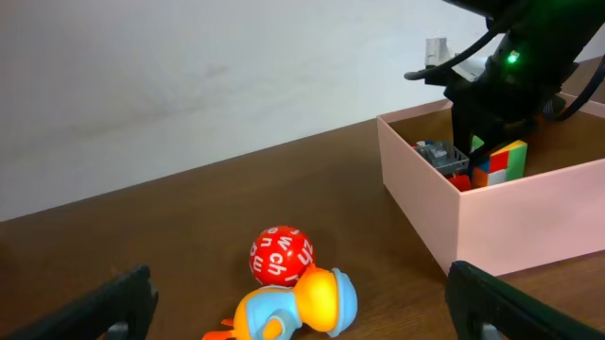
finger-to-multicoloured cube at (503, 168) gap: 0.31 m.
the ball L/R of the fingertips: Left.
